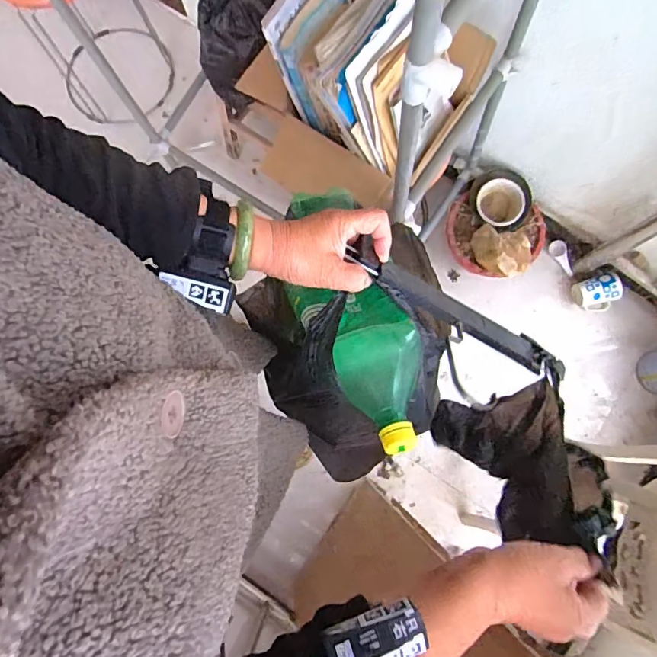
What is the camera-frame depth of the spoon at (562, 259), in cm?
138.0
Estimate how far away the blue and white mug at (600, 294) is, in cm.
134.2
